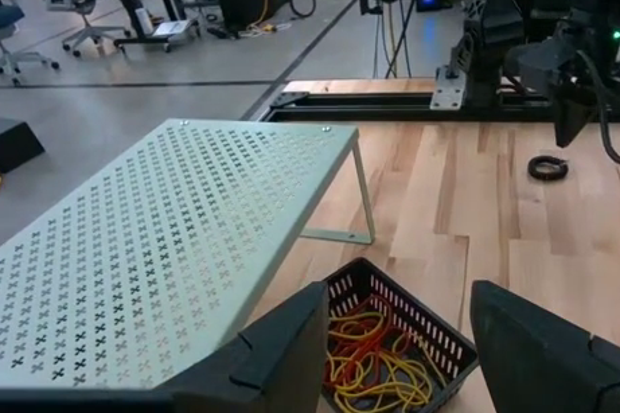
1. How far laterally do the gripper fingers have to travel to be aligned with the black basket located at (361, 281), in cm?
1.3 centimetres left.
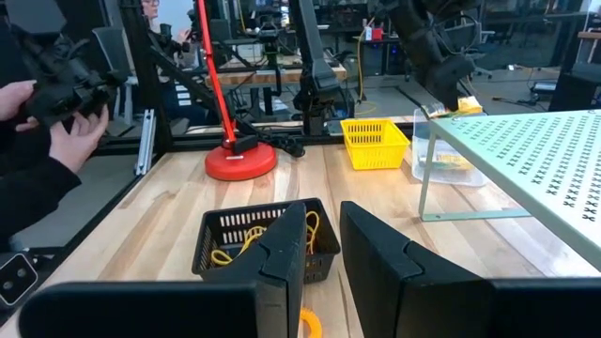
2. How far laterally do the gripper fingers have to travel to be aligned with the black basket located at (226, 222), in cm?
10.6 centimetres left.
